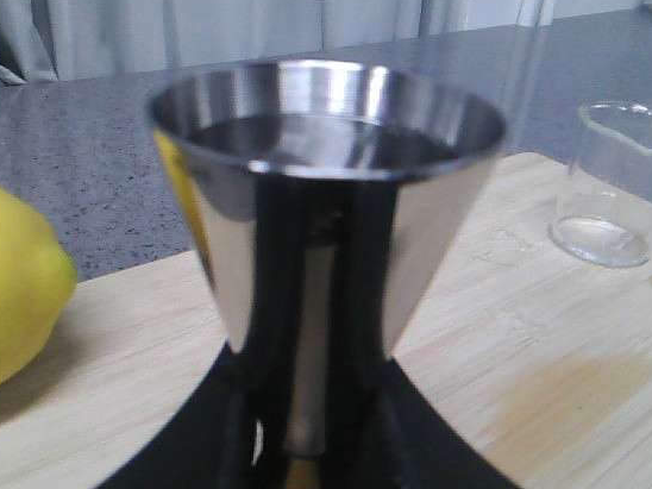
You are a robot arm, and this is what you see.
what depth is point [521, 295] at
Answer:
246 millimetres or so.
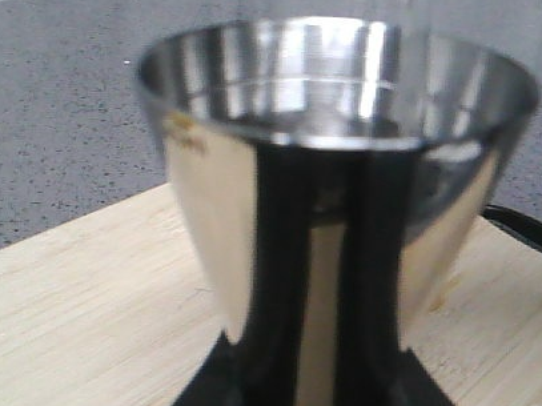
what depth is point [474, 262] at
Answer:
269 millimetres or so.
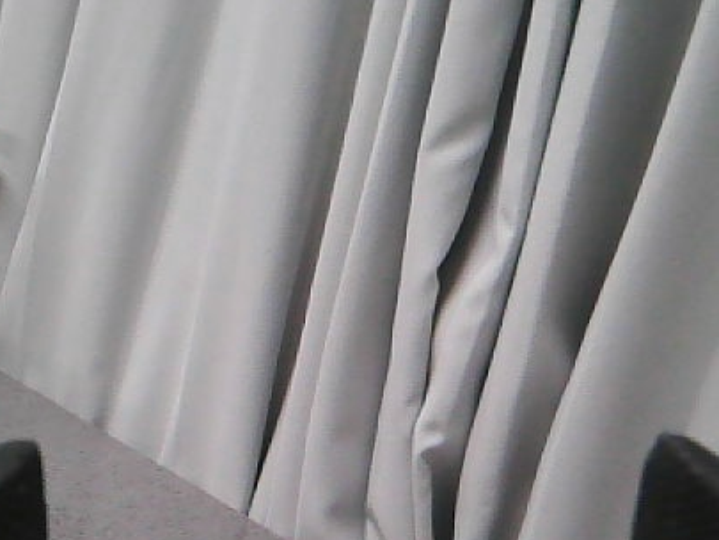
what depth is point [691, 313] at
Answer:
559 millimetres or so.
